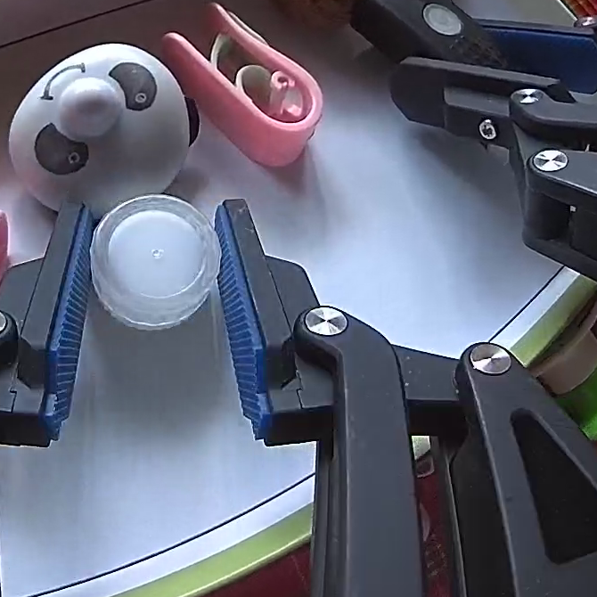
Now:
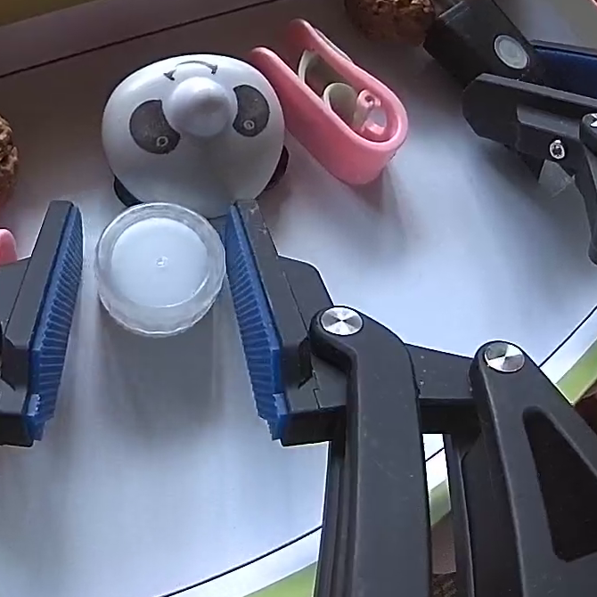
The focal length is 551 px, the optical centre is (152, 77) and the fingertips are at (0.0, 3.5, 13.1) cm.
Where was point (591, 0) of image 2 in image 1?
out of view
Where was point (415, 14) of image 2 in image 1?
out of view
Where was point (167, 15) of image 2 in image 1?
[87, 5]
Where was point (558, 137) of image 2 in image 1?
[487, 117]
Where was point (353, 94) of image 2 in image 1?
[267, 75]
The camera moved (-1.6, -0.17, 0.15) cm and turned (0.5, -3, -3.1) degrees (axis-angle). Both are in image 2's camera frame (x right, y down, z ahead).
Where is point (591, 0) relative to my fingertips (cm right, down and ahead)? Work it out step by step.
In image 1: out of view, so can't triangulate
Depth ≈ 14.4 cm
Right of the camera ≈ 15.1 cm
Down from the camera ≈ -2.7 cm
Offset = (right, down, depth) - fingertips = (15.1, -2.7, 14.4) - (0.0, 3.5, 13.1) = (15.1, -6.2, 1.3) cm
Is that point where the fingertips would close? no
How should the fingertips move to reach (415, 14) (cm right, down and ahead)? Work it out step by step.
In image 1: out of view, so can't triangulate
Depth ≈ 15.3 cm
Right of the camera ≈ 8.0 cm
Down from the camera ≈ -1.9 cm
Offset = (right, down, depth) - fingertips = (8.0, -1.9, 15.3) - (0.0, 3.5, 13.1) = (8.0, -5.4, 2.2) cm
Is that point where the fingertips would close? no
